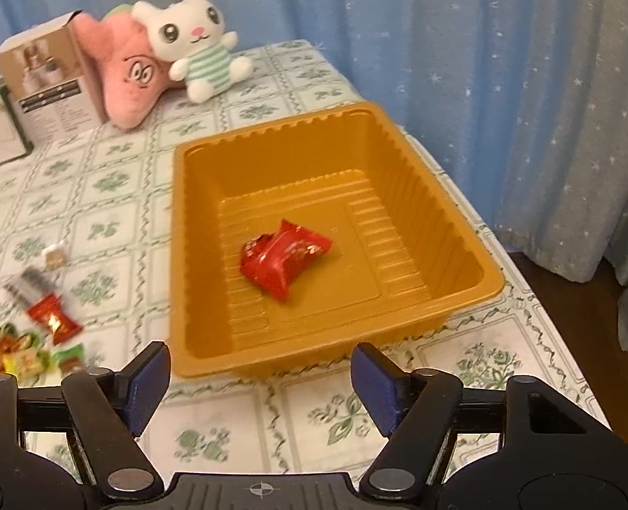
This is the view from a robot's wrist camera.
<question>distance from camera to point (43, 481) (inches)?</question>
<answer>1.9 in</answer>
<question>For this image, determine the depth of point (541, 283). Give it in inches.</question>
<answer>49.5 in</answer>
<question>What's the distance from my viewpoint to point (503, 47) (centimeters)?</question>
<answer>84.2 cm</answer>
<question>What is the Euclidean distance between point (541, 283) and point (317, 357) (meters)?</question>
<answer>1.191 m</answer>
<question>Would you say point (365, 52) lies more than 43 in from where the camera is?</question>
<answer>no</answer>
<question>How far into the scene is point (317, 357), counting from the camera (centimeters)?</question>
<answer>29.7 cm</answer>
